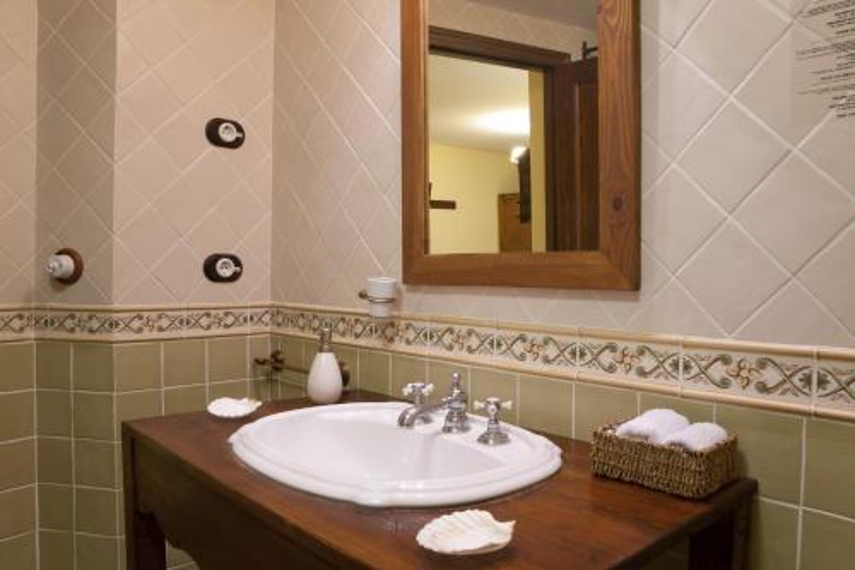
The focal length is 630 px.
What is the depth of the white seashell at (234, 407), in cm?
138.5
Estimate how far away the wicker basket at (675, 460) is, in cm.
90.2
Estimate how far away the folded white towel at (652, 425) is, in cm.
94.2
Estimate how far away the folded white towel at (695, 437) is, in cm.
89.8
